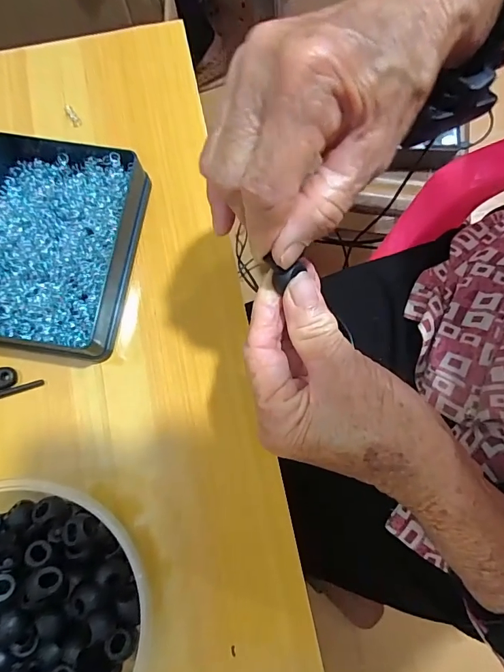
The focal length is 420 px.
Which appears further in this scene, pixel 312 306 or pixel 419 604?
pixel 419 604

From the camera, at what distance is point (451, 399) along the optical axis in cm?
31.0

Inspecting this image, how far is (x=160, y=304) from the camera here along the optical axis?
0.305 metres

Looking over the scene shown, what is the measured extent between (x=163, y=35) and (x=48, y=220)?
0.194 meters

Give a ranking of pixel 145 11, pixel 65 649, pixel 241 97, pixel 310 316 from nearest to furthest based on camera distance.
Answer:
1. pixel 241 97
2. pixel 310 316
3. pixel 65 649
4. pixel 145 11

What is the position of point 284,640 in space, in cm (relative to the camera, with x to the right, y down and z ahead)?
(2.1, 19.2, 25.3)

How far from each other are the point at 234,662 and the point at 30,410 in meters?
0.210

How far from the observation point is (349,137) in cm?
17.0

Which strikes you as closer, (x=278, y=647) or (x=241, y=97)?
(x=241, y=97)

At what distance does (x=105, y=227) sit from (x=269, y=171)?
0.580ft

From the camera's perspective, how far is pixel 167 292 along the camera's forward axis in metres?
0.307

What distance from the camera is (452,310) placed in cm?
33.8

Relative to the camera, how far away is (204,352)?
0.297 metres

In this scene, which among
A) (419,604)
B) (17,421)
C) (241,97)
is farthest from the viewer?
(419,604)

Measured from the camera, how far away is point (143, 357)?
297mm

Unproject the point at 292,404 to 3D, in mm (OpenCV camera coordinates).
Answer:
(20, 33, 194)

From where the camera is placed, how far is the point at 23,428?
292 mm

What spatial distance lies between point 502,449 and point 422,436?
5.69 inches

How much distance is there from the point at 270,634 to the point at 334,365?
188 millimetres

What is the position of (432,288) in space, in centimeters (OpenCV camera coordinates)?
(15.9, -4.1, 35.7)

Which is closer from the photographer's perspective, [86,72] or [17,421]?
[17,421]

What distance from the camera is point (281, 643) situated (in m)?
0.252

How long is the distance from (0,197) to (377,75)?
27.5 cm
